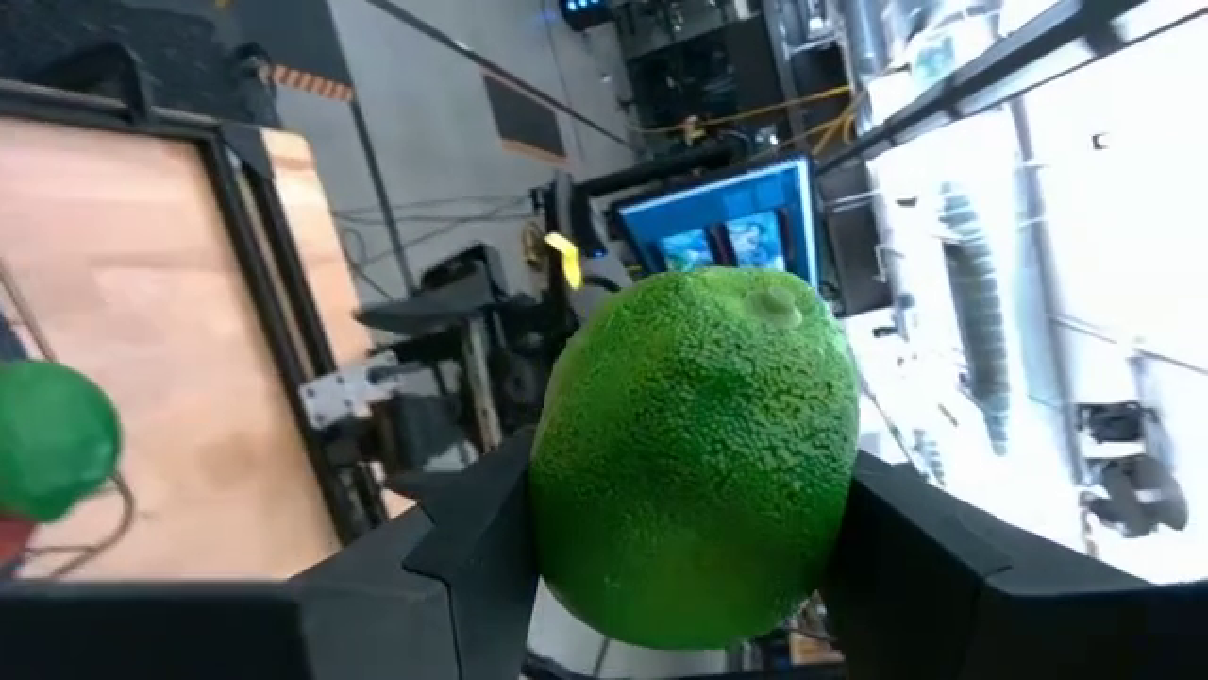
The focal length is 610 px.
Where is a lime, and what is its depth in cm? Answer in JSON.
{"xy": [687, 444], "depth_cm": 7.8}
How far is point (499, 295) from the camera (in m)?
0.364
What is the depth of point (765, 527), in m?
0.079
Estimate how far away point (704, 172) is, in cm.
129.0
